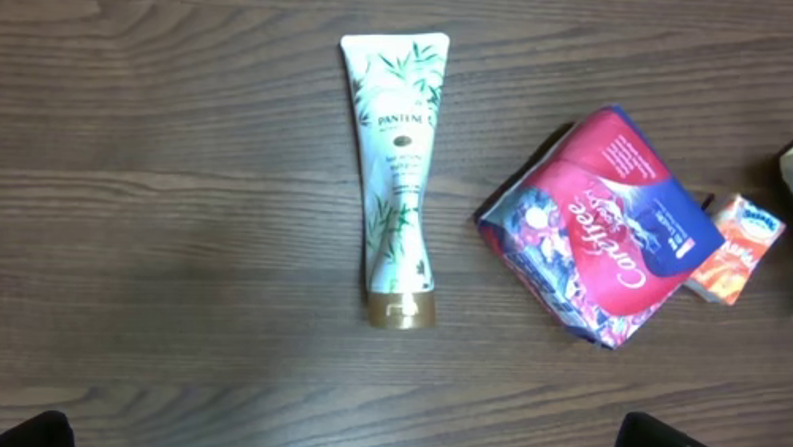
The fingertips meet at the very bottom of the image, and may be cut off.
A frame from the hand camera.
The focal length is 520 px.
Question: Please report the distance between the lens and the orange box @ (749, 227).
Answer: 38.4 centimetres

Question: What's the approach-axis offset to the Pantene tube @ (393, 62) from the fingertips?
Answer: 31.7 centimetres

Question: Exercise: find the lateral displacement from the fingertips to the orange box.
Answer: right by 31.4 centimetres

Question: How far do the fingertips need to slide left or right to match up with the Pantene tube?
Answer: right by 4.2 centimetres

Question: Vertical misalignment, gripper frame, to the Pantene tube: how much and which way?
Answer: up by 3.8 centimetres

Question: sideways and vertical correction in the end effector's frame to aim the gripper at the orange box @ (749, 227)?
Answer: right by 31.4 centimetres; down by 7.5 centimetres

